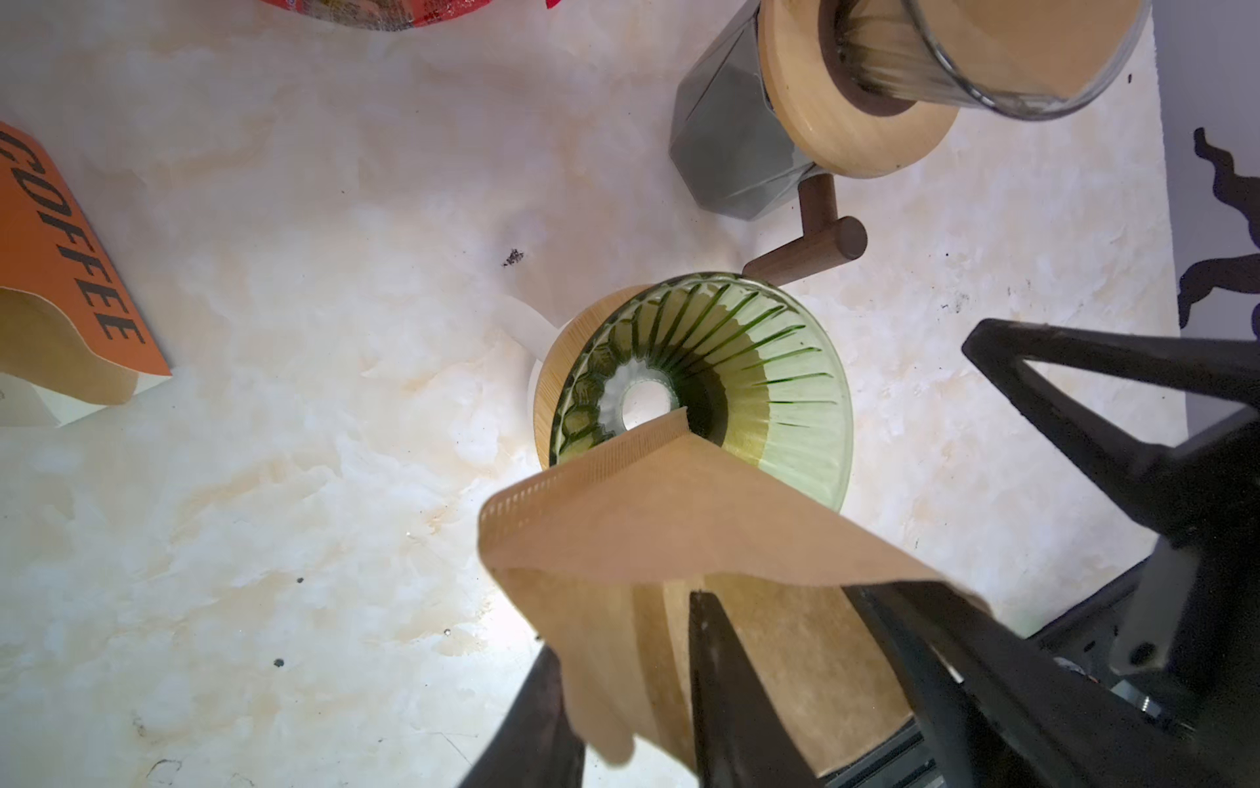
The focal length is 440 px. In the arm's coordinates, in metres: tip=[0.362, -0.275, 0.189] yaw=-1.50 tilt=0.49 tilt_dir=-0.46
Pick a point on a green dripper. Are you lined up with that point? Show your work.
Green dripper: at (798, 356)
Where the gripper would land: (555, 451)
Offset right in the picture ≈ 0.066 m
Offset up in the picture ≈ 0.054 m
Picture right, in the arm's axes = (cos(yaw), sin(yaw)) = (cos(-1.50), sin(-1.50)) = (0.071, -0.997)
Picture up, in the arm's axes = (-sin(yaw), cos(yaw)) = (0.997, 0.071)
Move = offset right × picture right + offset up × picture up = 0.066 × (0.071, -0.997) + 0.054 × (0.997, 0.071) = (0.059, -0.062) m
Goal = tip + move = (0.362, -0.275) + (0.059, -0.062) = (0.421, -0.337) m
Length of the move = √(0.059² + (-0.062)²) = 0.086 m
Lined up (within 0.02 m)? 0.086 ≥ 0.02, so no
